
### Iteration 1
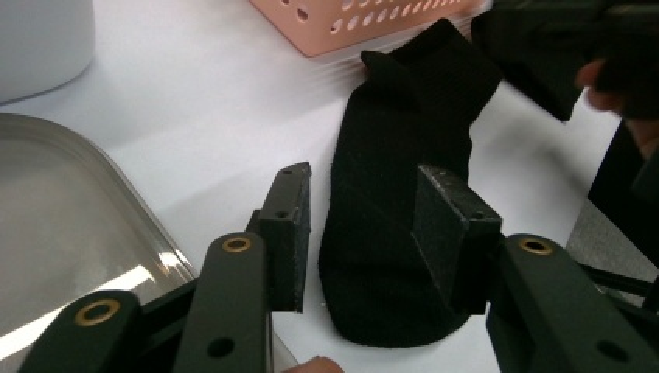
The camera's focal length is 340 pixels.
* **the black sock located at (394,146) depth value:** 18.0 centimeters
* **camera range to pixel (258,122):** 16.4 centimeters

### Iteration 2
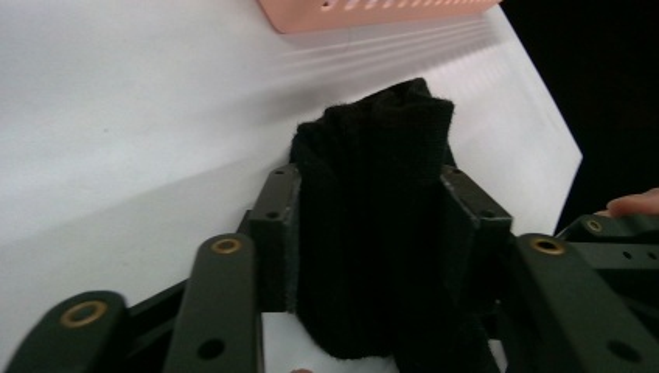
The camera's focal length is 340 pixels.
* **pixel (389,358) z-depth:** 10.5 centimeters
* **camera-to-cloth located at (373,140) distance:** 9.1 centimeters
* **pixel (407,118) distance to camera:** 8.7 centimeters

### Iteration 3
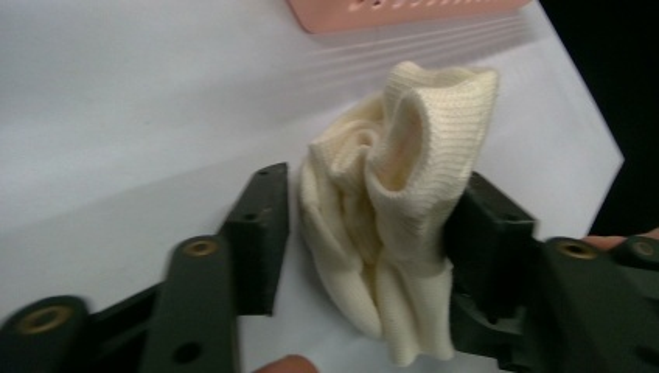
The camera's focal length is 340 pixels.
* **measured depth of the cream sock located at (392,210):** 8.0 centimeters
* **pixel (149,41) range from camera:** 10.3 centimeters
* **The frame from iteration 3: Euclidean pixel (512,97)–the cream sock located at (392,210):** 20.9 centimeters
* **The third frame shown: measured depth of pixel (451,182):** 7.7 centimeters
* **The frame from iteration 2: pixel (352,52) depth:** 16.5 centimeters
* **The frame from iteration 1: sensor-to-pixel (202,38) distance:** 17.9 centimeters
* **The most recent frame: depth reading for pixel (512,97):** 24.0 centimeters
